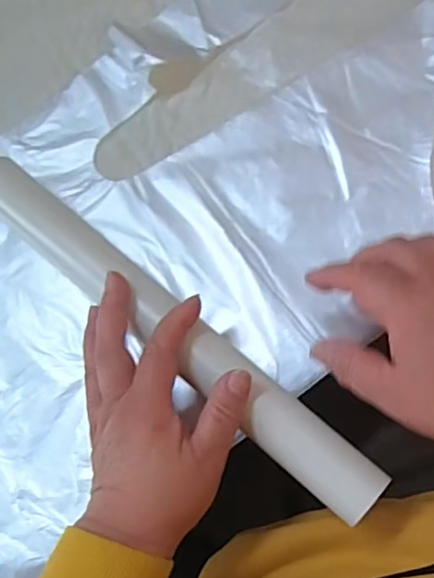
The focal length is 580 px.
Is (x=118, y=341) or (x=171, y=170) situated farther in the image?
(x=171, y=170)

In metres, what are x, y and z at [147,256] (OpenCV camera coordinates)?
(-0.050, -0.020, 0.438)

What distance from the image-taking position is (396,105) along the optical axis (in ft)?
1.421

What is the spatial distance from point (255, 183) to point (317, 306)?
10.3cm

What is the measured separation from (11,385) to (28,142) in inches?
7.41

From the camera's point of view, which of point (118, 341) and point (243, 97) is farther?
point (243, 97)

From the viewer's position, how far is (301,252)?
0.417m

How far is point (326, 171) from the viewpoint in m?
0.430

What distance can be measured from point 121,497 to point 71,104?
0.310 meters

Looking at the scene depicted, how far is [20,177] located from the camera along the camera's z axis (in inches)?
17.92

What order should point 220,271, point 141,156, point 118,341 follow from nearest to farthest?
point 118,341 < point 220,271 < point 141,156

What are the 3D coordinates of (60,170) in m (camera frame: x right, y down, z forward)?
(-0.118, -0.086, 0.478)

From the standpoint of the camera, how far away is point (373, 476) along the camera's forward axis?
1.075 ft

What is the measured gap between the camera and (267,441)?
0.347 m

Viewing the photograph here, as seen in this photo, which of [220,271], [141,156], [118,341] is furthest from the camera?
[141,156]

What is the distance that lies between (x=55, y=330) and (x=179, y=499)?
17.7 centimetres

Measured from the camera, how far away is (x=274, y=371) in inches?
15.45

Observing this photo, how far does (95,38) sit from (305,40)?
164mm

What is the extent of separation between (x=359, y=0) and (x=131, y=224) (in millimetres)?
232

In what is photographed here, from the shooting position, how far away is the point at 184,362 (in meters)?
0.371

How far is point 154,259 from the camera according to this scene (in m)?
0.436

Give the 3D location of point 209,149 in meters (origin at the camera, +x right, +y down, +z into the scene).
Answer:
(-0.004, -0.099, 0.457)

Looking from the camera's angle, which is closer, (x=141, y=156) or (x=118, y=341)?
(x=118, y=341)
